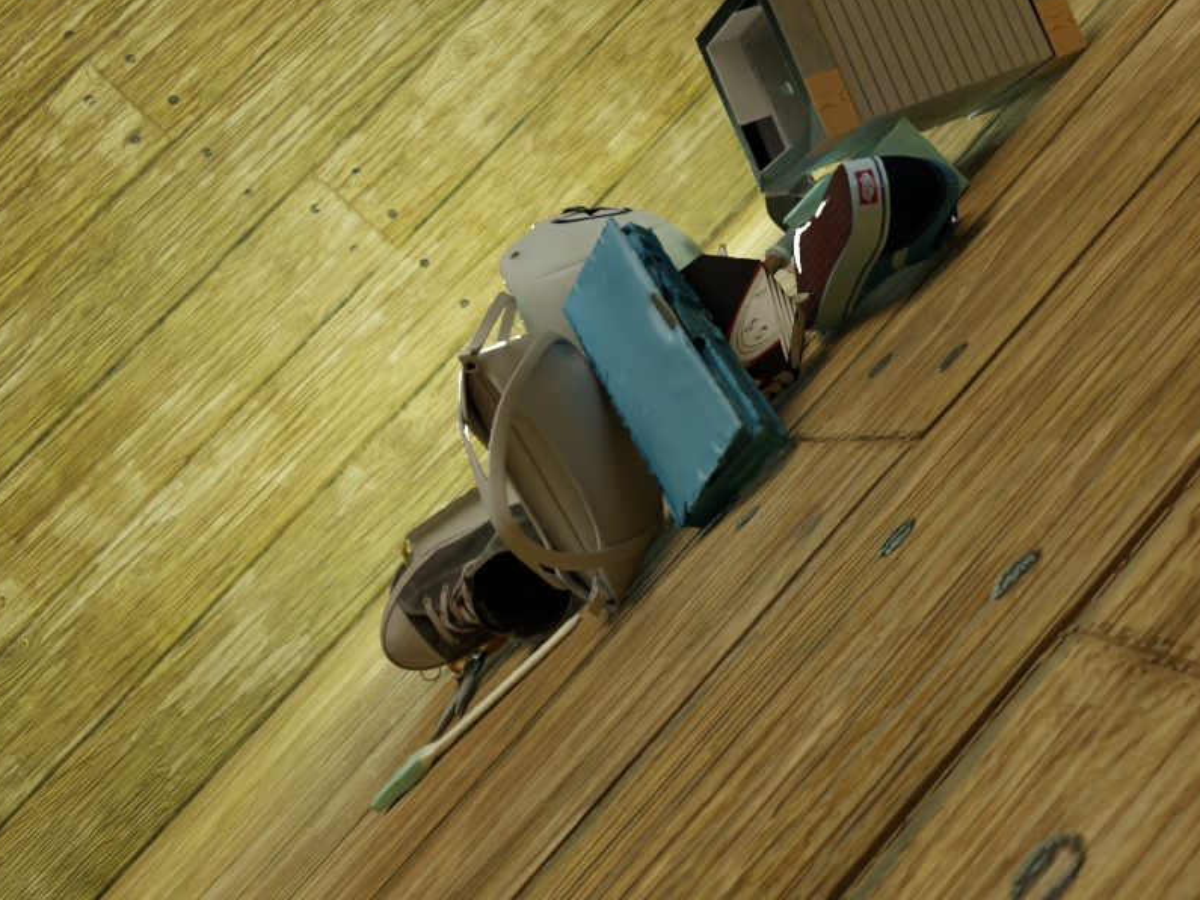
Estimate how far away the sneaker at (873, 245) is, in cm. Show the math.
Edges: (796, 289), (953, 168)
Real size parallel to the image plane: about 14.2 cm
Size in the image = sqrt((953 - 796)^2 + (289 - 168)^2) = 198 px
Focal length: about 1390 px
Depth = focal length * real size / size in the image = 1390 * 14.2 / 198 = 99.7 cm
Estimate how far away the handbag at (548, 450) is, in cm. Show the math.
Edges: (478, 326), (626, 594)
Real size parallel to the image plane: about 20.2 cm
Size in the image = sqrt((626 - 478)^2 + (594 - 326)^2) = 306 px
Depth = focal length * real size / size in the image = 1390 * 20.2 / 306 = 91.8 cm
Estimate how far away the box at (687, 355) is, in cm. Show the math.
Edges: (601, 231), (742, 488)
Real size parallel to the image plane: about 19.6 cm
Size in the image = sqrt((742 - 601)^2 + (488 - 231)^2) = 293 px
Depth = focal length * real size / size in the image = 1390 * 19.6 / 293 = 93.0 cm
